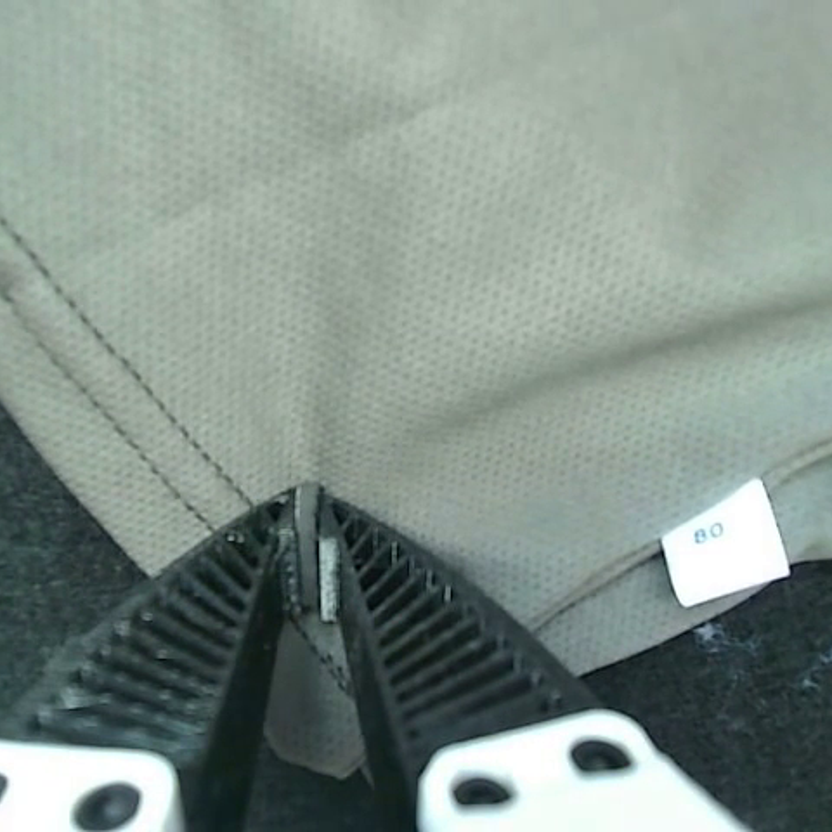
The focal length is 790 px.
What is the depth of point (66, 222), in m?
0.139
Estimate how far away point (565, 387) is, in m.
0.145
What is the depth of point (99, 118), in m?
0.135
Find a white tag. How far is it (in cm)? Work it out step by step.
Location: (723, 553)
Edges: (667, 561), (777, 526)
Apparent size = √((777 - 667)² + (561 - 526)²) = 115 px
Actual size ≈ 2.2 cm
Distance = focal length · actual size / apparent size = 790 · 2.2 / 115 = 15.1 cm
